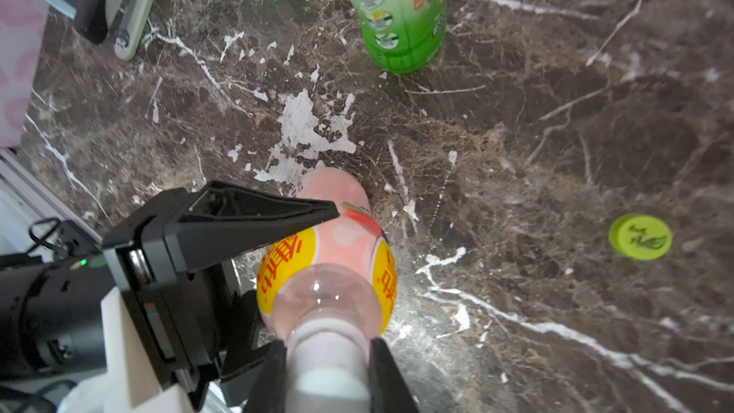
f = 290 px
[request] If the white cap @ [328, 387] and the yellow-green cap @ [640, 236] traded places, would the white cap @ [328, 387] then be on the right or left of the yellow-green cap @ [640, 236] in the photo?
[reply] right
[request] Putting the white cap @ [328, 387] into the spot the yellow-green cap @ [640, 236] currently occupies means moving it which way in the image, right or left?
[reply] right
